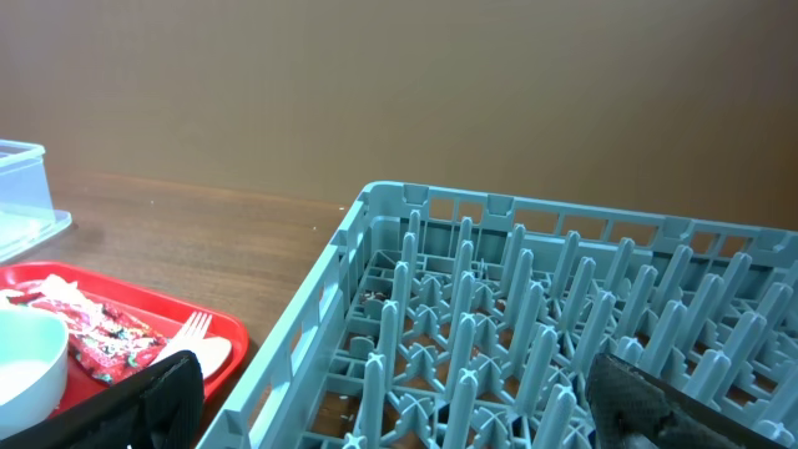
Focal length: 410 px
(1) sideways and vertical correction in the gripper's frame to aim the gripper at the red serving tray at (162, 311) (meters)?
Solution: Left: 0.219 meters, down: 0.160 meters
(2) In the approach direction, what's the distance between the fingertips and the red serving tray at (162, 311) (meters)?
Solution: 0.235 meters
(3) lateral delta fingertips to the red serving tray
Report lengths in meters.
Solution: Left: 0.219 meters
